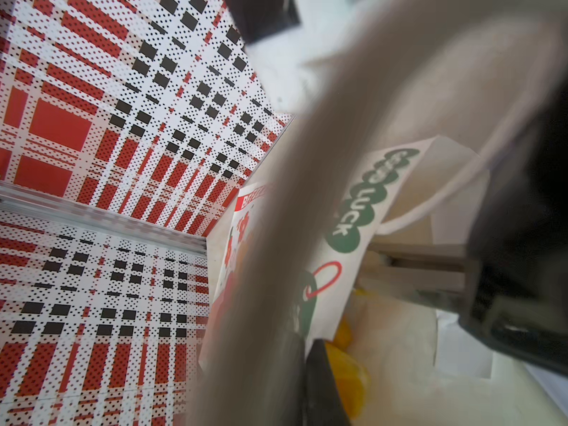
Question: What distance is pixel column 75, row 282 from the camera at, in millimeters? Reply in plain English.
Answer: Seen from the camera, pixel column 75, row 282 lies at a depth of 491 millimeters.

Question: Which has the larger distance to the camera, pixel column 227, row 60 or pixel column 541, row 39? Reply in plain English.
Answer: Of the pair pixel column 227, row 60 and pixel column 541, row 39, the one farther out is pixel column 227, row 60.

Question: Compute the norm of the vector from pixel column 181, row 353 to pixel column 262, row 103. I need it in millimeters. Reply in plain English.
Answer: The vector from pixel column 181, row 353 to pixel column 262, row 103 has a length of 531 millimeters.

Question: Which one is less deep in the scene, pixel column 216, row 164 or pixel column 181, row 353? Reply in plain English.
Answer: From the camera's viewpoint, the closer of pixel column 216, row 164 and pixel column 181, row 353 is pixel column 181, row 353.

Question: What distance is pixel column 262, row 103 from the camera at, in millimeters? Reply in plain English.
Answer: The distance between the camera and pixel column 262, row 103 comes out to 551 millimeters.

Question: Pixel column 75, row 282 is how far from pixel column 216, row 164, in millimeters? Reply in plain English.
Answer: A straight line from pixel column 216, row 164 to pixel column 75, row 282 would be 348 millimeters long.

Question: What depth does the camera see pixel column 76, row 163 at, in millimeters? Reply in plain English.
Answer: The estimated depth of pixel column 76, row 163 from the camera is 516 millimeters.

